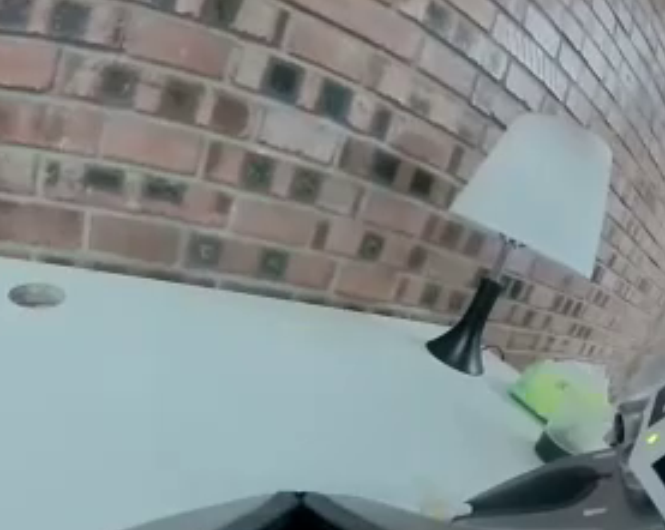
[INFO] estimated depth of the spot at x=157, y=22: 13.6 inches
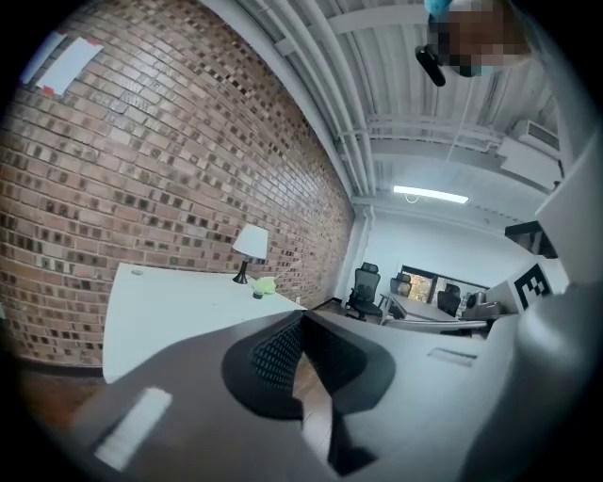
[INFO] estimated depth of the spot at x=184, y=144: 20.0 inches
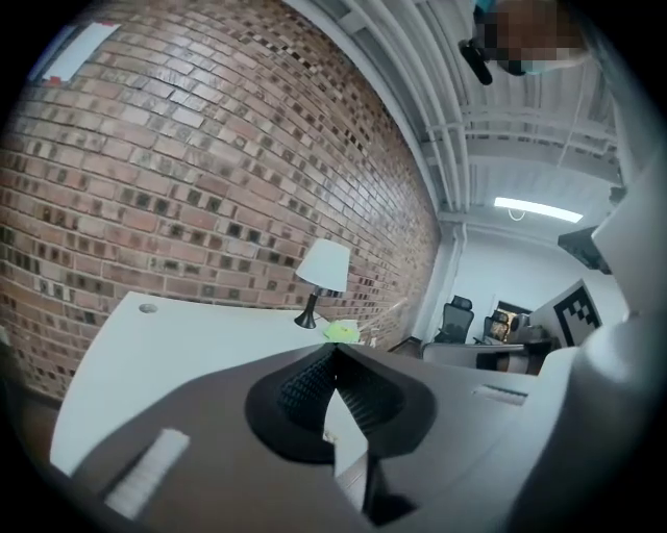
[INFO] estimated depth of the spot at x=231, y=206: 18.6 inches
